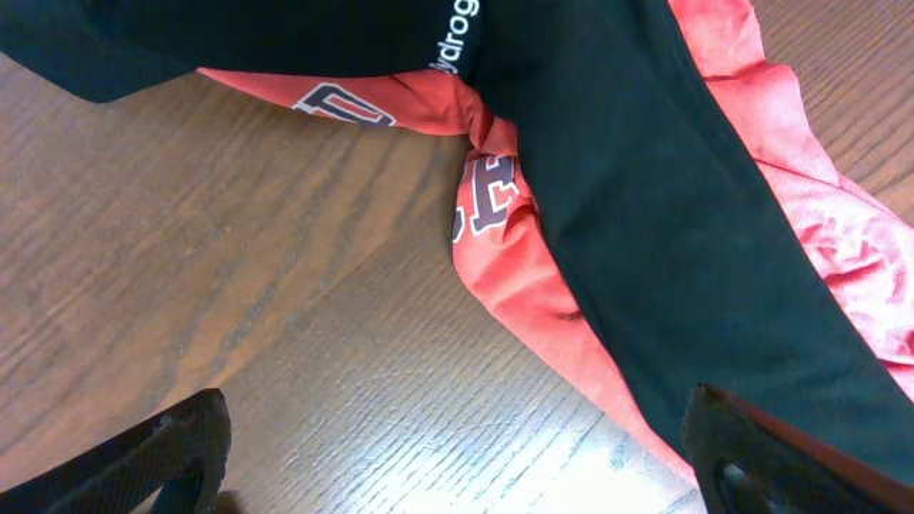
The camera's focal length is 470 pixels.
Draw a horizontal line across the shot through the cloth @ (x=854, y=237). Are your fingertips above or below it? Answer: Below
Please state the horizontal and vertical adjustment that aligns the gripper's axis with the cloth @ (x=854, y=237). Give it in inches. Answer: Right by 8.6 in, down by 0.9 in
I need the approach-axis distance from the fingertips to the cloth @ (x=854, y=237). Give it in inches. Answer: 6.3 in
